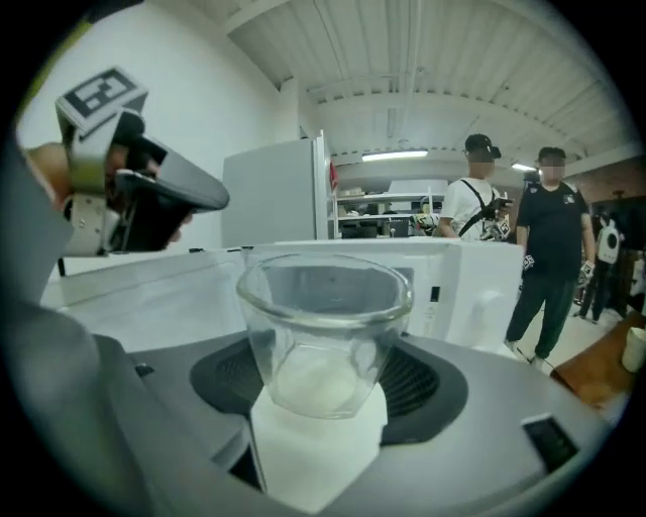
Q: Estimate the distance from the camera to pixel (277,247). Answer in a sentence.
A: It's roughly 260 millimeters from the lens.
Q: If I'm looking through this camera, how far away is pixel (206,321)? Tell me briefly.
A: Maybe 192 millimeters.
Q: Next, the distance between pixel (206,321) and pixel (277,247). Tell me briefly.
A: Close to 168 millimeters.
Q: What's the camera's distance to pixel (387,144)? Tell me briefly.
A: 2590 millimeters, roughly.
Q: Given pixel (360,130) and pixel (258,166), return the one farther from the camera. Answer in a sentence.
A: Pixel (360,130) is further away.
